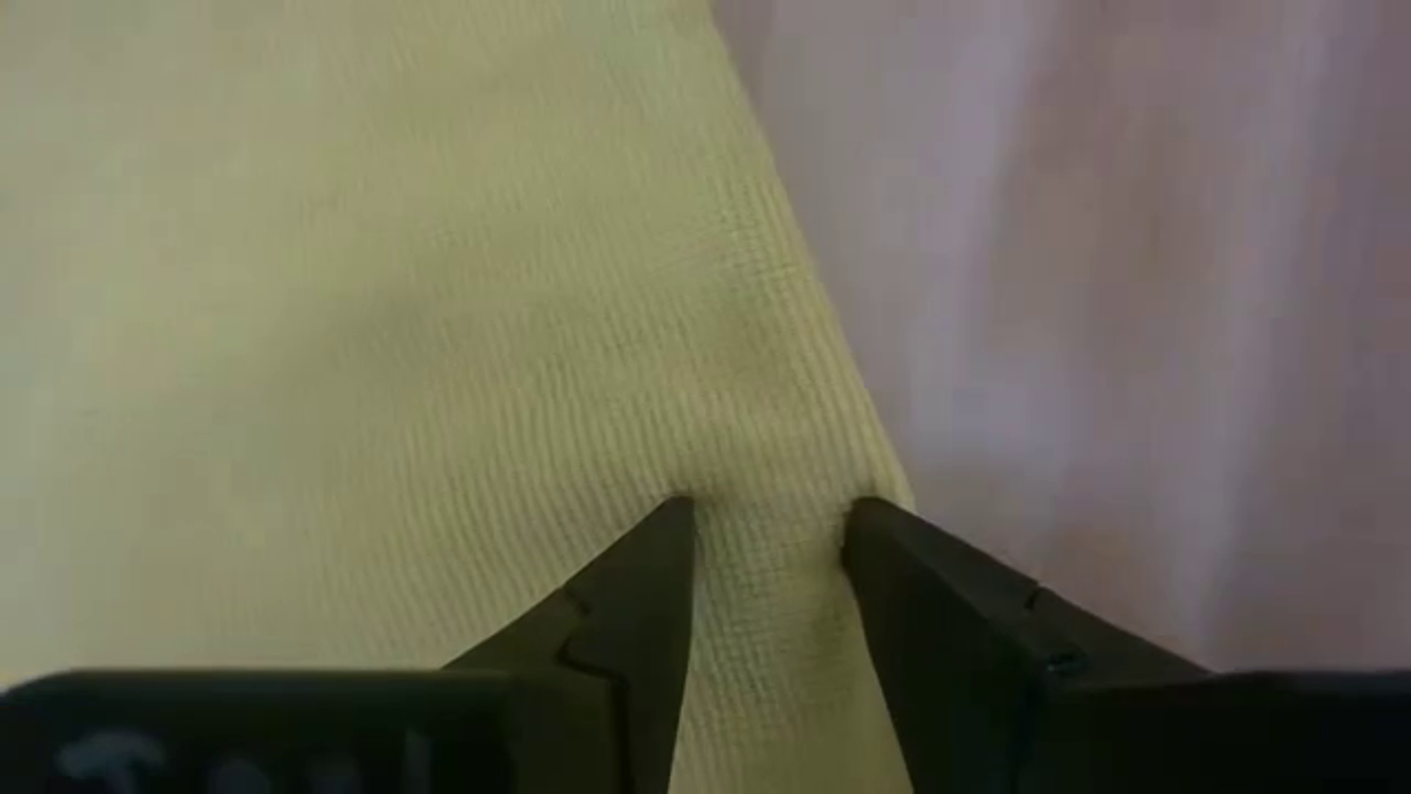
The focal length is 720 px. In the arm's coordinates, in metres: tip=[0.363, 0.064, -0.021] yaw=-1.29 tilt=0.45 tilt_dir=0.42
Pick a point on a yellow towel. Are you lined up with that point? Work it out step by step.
Yellow towel: pixel (419, 316)
Spot straight below the gripper: (777, 523)
Gap right in the picture ≈ -0.055 m
Gap up in the picture ≈ 0.032 m
Picture right, in the arm's axes = (cos(yaw), sin(yaw)) = (cos(-1.29), sin(-1.29)) = (0.277, -0.961)
Picture up, in the arm's axes = (-sin(yaw), cos(yaw)) = (0.961, 0.277)
Move = gap right × picture right + gap up × picture up = -0.055 × (0.277, -0.961) + 0.032 × (0.961, 0.277) = (0.016, 0.062) m
Target = tip + move = (0.363, 0.064) + (0.016, 0.062) = (0.379, 0.126) m
Length of the move = √(0.016² + 0.062²) = 0.064 m
Lined up (within 0.02 m)? 0.064 ≥ 0.02, so no
